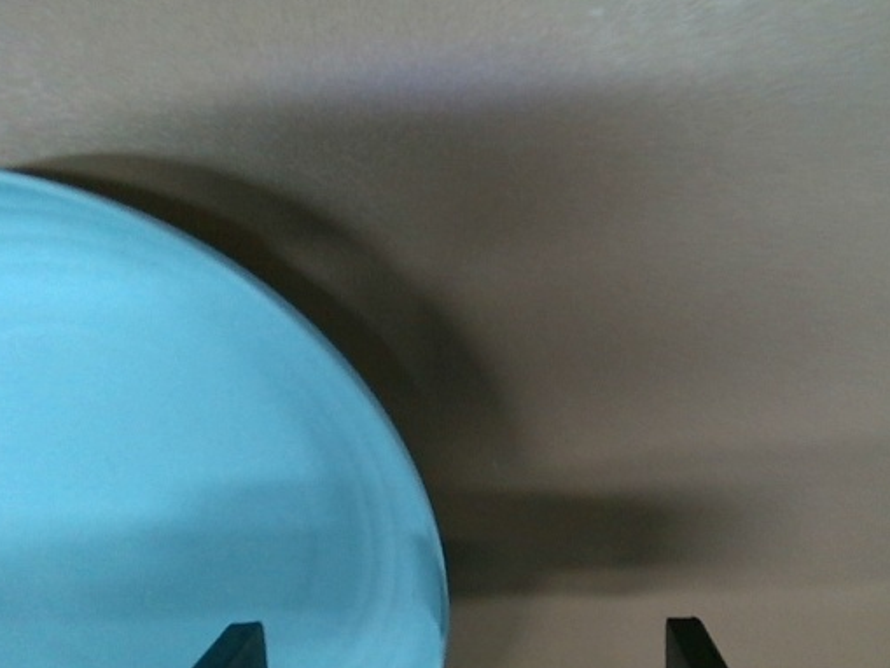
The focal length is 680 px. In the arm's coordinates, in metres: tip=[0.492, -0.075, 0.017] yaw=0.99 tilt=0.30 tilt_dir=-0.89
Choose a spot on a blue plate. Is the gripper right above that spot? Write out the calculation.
Blue plate: at (177, 467)
Spot straight below the gripper: (481, 563)
Gap right in the image ~ -0.080 m
Gap up in the image ~ 0.030 m
Image right, in the arm's axes = (cos(yaw), sin(yaw)) = (cos(0.99), sin(0.99)) = (0.549, 0.836)
Image up, in the arm's axes = (-sin(yaw), cos(yaw)) = (-0.836, 0.549)
Move = gap right * image right + gap up * image up = -0.080 * (0.549, 0.836) + 0.030 * (-0.836, 0.549) = (-0.069, -0.050) m
Goal = tip + move = (0.492, -0.075) + (-0.069, -0.050) = (0.423, -0.125) m
Length of the move = sqrt((-0.069)**2 + (-0.050)**2) = 0.085 m
Lined up (within 0.02 m)? 0.085 >= 0.02, so no
